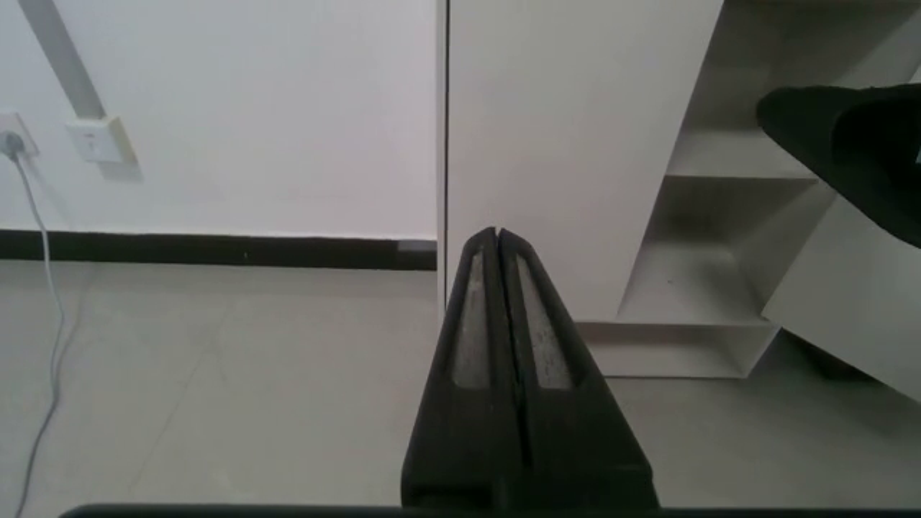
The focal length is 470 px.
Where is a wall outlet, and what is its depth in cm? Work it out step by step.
Pixel: (97, 134)
Edge pixels: (98, 119), (102, 161)
Span in pixels = √((102 − 98)² + (161 − 119)²) = 42 px
Actual span ≈ 5.8 cm
Distance from the camera = focal length × actual span ÷ span in pixels = 470 × 5.8 ÷ 42 = 64.9 cm
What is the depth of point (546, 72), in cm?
38.2
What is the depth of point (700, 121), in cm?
60.0
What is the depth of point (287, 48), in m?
0.583
